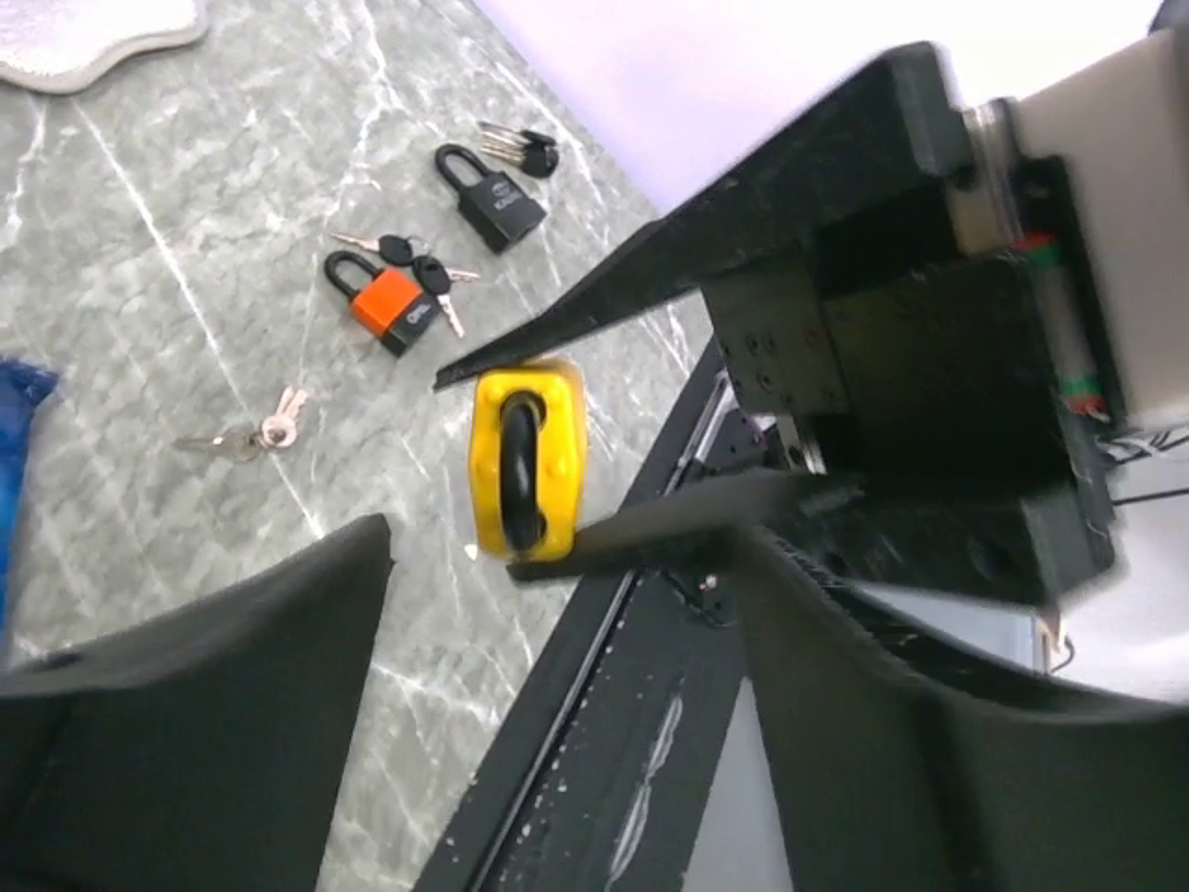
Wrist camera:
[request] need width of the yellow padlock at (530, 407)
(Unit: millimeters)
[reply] 26 mm
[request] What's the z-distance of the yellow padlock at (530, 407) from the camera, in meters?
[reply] 0.160 m
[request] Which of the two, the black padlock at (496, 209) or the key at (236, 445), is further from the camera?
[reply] The black padlock
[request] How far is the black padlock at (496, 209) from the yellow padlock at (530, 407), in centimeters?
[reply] 41.4 cm
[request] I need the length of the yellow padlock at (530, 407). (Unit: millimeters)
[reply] 44 mm
